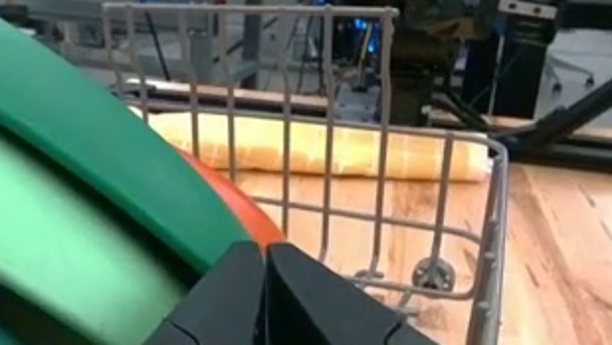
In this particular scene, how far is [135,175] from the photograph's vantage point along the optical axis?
0.347 feet

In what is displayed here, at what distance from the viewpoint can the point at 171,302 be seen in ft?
0.333

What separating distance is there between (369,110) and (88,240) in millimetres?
730

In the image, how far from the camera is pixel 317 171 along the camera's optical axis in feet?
2.166

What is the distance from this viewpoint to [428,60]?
27.86 inches

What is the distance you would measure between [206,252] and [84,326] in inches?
1.12

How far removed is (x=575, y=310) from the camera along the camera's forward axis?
1.569 ft

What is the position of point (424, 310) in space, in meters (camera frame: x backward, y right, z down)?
(-0.462, 0.080, 0.095)

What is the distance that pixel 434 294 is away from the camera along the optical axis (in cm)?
43.1

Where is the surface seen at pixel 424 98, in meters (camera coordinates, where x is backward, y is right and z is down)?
(-0.747, 0.130, -0.084)

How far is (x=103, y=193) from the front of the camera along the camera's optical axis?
0.322ft

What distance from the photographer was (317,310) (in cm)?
8.0

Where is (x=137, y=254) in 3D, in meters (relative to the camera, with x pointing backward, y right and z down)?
(-0.100, -0.027, 0.013)

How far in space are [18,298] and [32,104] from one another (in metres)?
0.032

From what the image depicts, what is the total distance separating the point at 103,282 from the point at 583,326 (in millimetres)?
435

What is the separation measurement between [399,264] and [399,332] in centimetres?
45.6

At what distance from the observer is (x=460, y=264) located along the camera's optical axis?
1.715 ft

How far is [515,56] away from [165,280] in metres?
1.275
